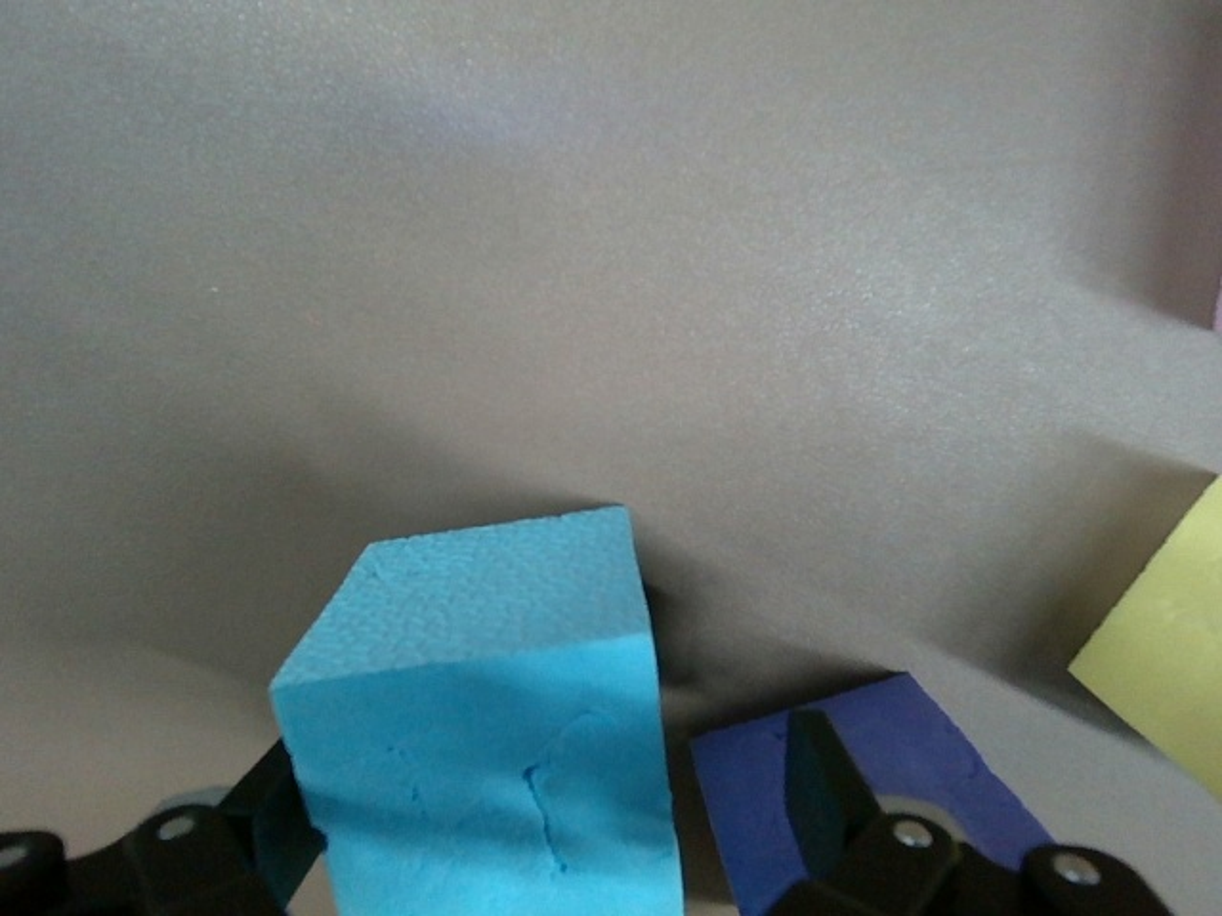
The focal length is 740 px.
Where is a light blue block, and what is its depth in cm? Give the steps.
Position in the image: (464, 701)
Edges: (294, 761), (657, 709)
Apparent size = √((657 - 294)² + (761 - 709)²) = 367 px
Real size ≈ 5.7 cm
Depth = focal length · real size / apparent size = 740 · 5.7 / 367 = 11.5 cm
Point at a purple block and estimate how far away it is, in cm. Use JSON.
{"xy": [905, 745], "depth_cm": 16.0}
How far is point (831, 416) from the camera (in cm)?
16.4
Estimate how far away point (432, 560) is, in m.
0.150
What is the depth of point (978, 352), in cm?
16.2
